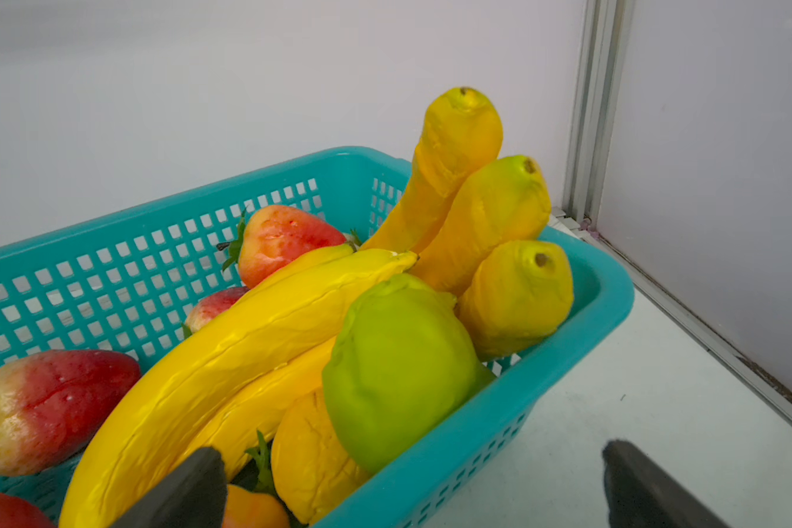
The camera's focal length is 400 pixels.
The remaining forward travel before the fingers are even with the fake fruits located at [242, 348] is 8.5 cm.
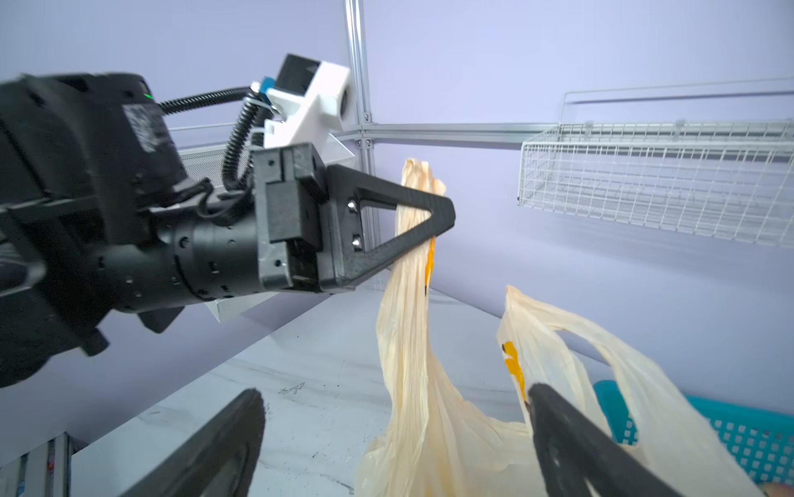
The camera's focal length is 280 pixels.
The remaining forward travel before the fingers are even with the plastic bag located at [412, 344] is 5.6 cm.
